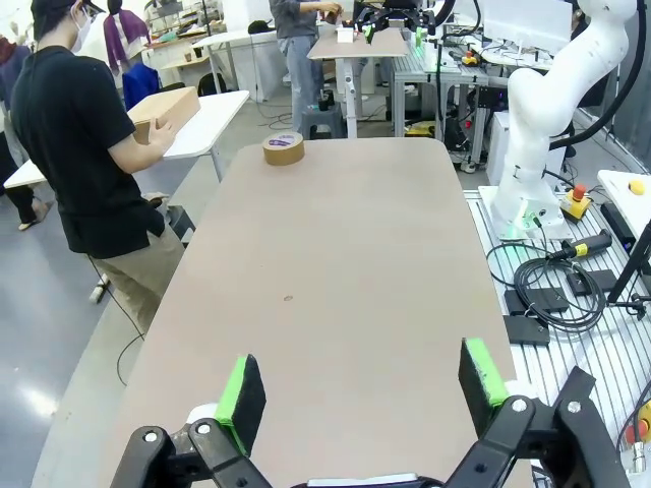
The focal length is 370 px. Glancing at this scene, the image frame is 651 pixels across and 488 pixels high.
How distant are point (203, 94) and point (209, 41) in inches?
33.07

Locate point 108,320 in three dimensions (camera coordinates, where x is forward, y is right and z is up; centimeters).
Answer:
(180.0, -119.8, -41.3)

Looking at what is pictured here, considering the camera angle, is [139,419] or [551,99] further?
[551,99]

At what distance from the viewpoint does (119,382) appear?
4.897 feet

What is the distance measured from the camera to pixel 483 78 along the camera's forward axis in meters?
1.992

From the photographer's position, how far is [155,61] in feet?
11.981

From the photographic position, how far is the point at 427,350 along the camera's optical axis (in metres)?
0.522

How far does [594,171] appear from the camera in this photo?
244.5cm

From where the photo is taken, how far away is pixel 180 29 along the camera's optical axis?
11.909 ft

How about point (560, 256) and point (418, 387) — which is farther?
point (560, 256)

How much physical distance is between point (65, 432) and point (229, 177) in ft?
4.871

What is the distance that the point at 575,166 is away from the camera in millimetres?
2516

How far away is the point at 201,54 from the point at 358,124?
1.931 metres

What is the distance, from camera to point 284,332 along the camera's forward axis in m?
0.574

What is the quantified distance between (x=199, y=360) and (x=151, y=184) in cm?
277.4

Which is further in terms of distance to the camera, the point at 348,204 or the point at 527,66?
the point at 527,66

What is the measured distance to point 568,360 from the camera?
60.6 centimetres

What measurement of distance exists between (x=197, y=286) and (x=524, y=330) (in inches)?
25.90

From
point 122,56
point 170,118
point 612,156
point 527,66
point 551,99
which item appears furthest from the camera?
point 122,56

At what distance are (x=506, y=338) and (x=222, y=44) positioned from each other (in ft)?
12.426

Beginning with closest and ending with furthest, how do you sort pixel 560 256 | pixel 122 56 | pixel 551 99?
pixel 551 99
pixel 560 256
pixel 122 56

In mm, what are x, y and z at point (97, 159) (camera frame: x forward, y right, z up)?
(753, -540, 211)

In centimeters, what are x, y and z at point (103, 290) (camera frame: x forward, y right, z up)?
(197.8, -134.3, -26.5)
